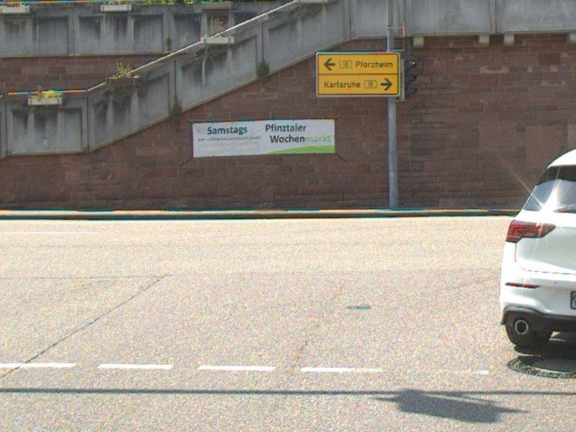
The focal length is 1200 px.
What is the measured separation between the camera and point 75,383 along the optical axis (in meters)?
7.70

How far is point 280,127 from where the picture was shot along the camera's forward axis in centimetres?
2934

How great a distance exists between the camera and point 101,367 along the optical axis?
26.8 feet

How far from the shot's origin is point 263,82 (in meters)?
29.7

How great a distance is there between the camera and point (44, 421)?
6.75 m

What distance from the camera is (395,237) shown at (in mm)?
17747

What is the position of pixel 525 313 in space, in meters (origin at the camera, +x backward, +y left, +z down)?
(-7.92, -1.58, 0.63)

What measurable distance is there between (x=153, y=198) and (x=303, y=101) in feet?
14.3

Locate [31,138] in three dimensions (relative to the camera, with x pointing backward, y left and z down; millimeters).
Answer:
(-30250, 6230, -1823)

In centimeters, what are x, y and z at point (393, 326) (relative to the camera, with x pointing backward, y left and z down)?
(-964, -85, 84)

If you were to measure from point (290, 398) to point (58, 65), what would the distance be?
2695cm

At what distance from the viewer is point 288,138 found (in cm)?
2963

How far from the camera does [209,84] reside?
2970cm

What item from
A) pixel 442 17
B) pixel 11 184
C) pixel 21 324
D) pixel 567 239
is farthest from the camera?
pixel 11 184

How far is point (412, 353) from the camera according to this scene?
27.4ft

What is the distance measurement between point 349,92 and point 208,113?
3611 millimetres

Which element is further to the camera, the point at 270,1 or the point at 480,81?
the point at 270,1

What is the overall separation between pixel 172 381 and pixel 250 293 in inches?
163

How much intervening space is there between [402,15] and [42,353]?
2149 cm

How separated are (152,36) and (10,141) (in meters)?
4.76

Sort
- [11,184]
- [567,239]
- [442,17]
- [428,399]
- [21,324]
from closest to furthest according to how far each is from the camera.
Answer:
1. [428,399]
2. [567,239]
3. [21,324]
4. [442,17]
5. [11,184]

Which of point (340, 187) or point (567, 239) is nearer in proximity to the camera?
point (567, 239)

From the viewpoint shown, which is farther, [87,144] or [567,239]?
[87,144]
